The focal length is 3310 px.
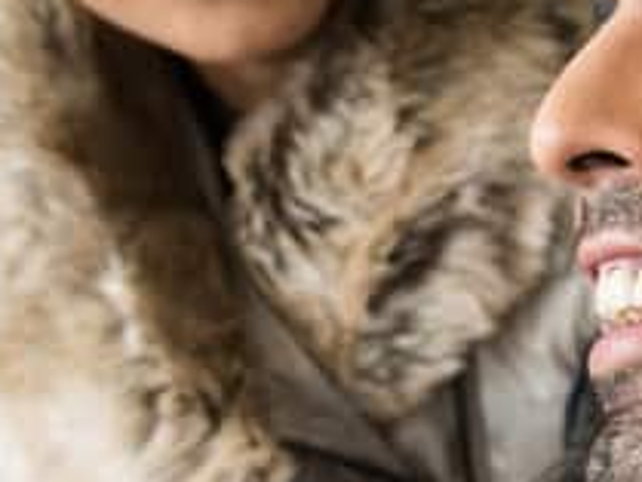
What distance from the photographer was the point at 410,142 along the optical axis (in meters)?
1.61

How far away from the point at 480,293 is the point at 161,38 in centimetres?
20

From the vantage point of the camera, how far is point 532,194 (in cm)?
159

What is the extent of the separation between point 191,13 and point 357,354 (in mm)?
195

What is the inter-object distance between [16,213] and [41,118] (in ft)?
0.17

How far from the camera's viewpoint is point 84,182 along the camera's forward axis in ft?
5.38

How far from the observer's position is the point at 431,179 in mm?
1613

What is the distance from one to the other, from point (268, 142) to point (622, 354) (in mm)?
401

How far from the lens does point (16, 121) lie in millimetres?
1647

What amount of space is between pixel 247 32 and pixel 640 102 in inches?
12.8

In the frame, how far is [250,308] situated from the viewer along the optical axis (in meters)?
1.66

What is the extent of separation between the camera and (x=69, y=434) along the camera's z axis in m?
1.65

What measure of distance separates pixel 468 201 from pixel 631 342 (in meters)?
0.37

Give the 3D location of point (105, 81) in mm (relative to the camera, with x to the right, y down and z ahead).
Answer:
(-107, -79, 1647)

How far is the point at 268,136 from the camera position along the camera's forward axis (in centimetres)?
161

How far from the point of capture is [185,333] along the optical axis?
163 centimetres

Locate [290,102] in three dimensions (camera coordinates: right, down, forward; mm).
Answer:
(-15, -67, 1608)

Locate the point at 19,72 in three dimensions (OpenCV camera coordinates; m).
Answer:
(-0.15, -0.08, 1.65)
